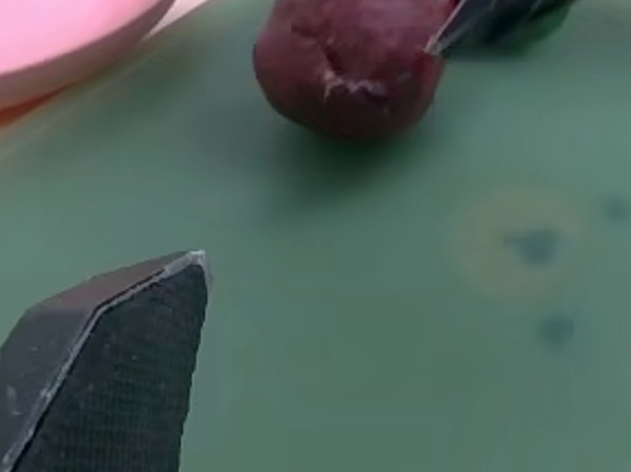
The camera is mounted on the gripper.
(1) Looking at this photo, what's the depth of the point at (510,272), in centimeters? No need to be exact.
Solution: 23 cm
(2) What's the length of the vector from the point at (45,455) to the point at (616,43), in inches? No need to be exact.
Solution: 11 in
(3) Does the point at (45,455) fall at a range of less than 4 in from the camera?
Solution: yes
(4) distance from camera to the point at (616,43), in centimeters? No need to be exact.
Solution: 31 cm
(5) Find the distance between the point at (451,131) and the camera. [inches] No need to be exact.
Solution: 11 in
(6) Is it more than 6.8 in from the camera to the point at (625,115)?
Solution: yes
